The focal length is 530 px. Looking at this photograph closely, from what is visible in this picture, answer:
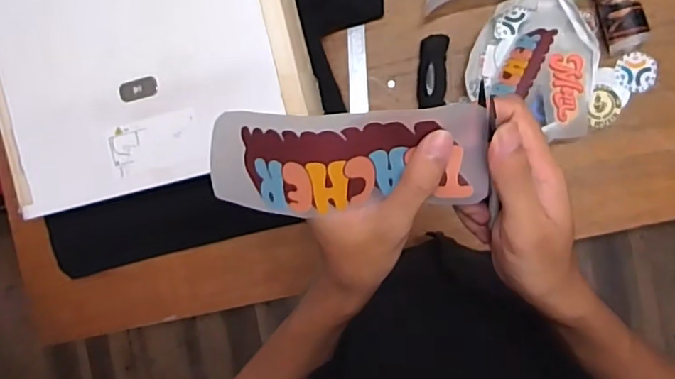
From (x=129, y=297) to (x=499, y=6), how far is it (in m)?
0.703

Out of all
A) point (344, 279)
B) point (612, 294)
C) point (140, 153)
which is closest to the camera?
point (344, 279)

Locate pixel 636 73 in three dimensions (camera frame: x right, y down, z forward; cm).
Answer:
(41.6, -16.2, 74.3)

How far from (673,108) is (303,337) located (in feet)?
2.117

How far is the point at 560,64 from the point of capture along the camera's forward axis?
0.713 meters

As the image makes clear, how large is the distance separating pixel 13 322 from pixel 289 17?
1.482 meters

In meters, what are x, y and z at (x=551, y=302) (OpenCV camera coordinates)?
(0.126, 0.067, 0.314)

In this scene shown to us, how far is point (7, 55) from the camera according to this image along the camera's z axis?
0.670m

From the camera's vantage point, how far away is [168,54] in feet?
2.153

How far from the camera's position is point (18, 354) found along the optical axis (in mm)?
1596

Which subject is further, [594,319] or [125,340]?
[125,340]

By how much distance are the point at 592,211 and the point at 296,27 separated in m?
0.483

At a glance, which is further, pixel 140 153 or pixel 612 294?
pixel 612 294

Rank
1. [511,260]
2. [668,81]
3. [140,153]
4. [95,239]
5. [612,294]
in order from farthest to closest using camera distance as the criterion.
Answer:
1. [612,294]
2. [95,239]
3. [668,81]
4. [140,153]
5. [511,260]

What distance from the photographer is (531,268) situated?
29.9 centimetres

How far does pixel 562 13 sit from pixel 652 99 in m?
0.178

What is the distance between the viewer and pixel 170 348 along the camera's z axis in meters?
1.616

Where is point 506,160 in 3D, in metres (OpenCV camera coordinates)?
(0.089, -0.015, 0.281)

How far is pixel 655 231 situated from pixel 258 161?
4.914ft

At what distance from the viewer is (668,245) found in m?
1.483

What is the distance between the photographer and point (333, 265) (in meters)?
0.327

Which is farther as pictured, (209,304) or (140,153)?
(209,304)

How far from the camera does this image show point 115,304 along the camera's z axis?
2.738 feet
